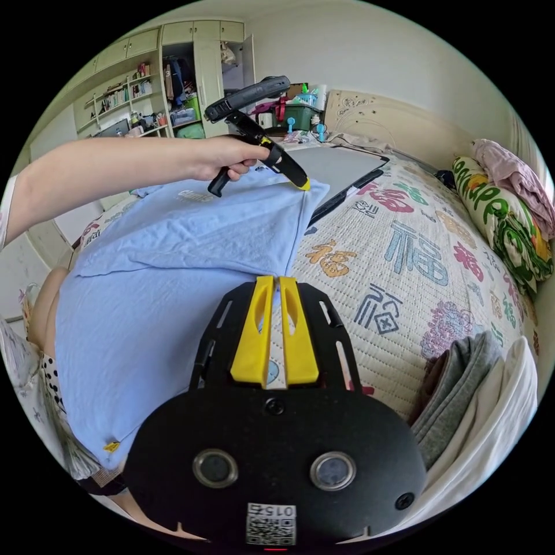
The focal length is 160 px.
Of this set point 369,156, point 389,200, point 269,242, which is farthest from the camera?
point 369,156

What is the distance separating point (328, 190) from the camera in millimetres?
474

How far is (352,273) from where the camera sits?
0.300m

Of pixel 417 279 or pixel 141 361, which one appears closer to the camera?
pixel 141 361

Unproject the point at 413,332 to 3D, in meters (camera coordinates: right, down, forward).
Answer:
(0.234, 0.084, 0.218)

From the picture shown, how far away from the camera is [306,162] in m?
0.742

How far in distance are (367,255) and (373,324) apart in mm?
165

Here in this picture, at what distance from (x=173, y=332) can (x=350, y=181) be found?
2.510 feet

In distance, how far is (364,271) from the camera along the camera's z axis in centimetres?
30.1

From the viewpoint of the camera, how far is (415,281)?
280 millimetres

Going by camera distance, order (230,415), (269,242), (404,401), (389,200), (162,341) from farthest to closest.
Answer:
(389,200) > (269,242) > (162,341) > (404,401) > (230,415)

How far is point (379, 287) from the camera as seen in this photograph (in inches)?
10.85

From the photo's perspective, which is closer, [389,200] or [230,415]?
[230,415]

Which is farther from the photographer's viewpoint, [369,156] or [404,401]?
[369,156]

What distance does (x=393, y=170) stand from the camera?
872mm

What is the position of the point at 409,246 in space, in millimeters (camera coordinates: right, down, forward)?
(348, -100, 345)

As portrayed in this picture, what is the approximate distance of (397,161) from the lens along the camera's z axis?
1.152 m

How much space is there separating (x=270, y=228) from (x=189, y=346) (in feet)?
0.913

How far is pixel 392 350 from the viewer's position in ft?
0.676

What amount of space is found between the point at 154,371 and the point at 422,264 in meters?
0.614

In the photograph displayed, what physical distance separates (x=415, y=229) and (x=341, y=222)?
0.268m

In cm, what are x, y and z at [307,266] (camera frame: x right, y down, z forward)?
(5.8, -3.4, 31.2)

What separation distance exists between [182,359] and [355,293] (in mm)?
313
